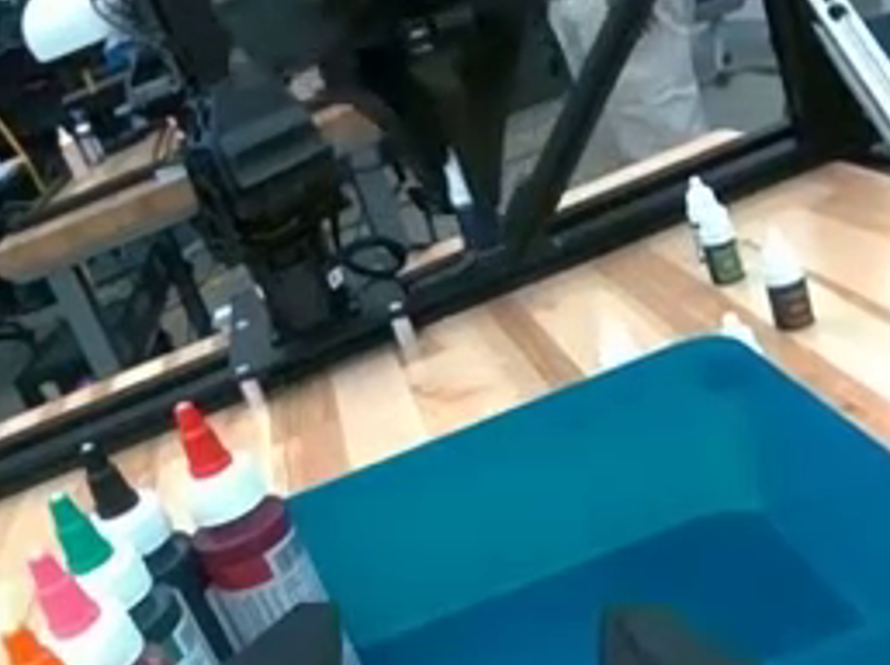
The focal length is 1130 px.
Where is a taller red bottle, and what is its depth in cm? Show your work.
Location: (264, 576)
Edge pixels: (195, 534), (272, 495)
Size in the image = sqrt((272 - 195)**2 + (534 - 495)**2) = 86 px
Real size ~ 2.8 cm
Distance from the camera = focal length * real size / size in the image = 1130 * 2.8 / 86 = 36.8 cm
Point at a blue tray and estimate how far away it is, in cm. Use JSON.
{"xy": [680, 490], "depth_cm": 42.8}
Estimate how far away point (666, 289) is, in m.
0.651
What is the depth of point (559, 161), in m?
0.730
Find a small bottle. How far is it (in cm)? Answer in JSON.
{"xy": [777, 261], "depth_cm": 55.1}
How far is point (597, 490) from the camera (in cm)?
42.5
